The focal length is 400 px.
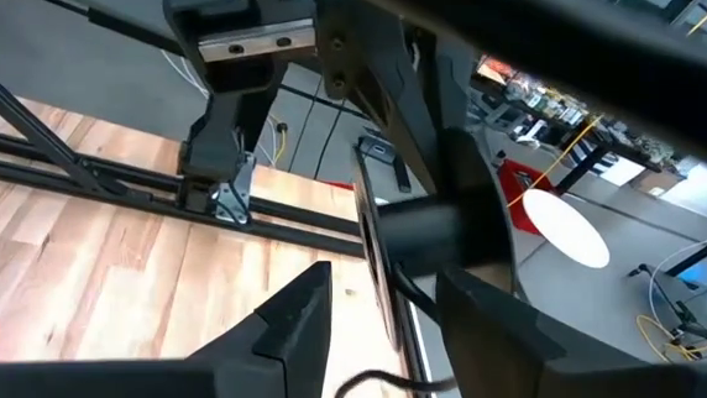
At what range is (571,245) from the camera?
4.953 feet

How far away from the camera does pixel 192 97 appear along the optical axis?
7.221 ft

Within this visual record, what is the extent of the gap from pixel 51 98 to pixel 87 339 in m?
1.74

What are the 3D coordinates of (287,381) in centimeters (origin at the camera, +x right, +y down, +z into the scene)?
(-1.0, 2.8, 6.0)

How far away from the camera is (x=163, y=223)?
0.62m

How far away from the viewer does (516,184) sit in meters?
2.99

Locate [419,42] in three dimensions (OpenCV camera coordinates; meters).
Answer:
(0.028, -0.066, 0.169)

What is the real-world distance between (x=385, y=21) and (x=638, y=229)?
15.160 feet

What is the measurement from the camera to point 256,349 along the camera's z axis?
0.06 metres

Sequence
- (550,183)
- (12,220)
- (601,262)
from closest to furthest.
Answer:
1. (12,220)
2. (601,262)
3. (550,183)

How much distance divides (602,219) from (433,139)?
4188 millimetres

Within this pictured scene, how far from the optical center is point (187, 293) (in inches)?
21.76

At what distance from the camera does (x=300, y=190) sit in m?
0.81

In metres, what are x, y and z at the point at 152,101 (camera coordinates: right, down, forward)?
(-1.022, -0.494, 2.024)

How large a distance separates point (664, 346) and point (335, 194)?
2.88 metres

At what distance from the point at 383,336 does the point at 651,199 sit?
16.745 ft

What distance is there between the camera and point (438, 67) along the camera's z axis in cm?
15.8

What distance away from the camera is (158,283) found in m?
0.55

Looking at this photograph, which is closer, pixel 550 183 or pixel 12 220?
pixel 12 220

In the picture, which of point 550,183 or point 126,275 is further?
point 550,183

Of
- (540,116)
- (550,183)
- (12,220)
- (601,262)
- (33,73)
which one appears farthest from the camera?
(550,183)

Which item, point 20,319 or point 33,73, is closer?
point 20,319

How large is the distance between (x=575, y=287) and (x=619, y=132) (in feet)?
3.41
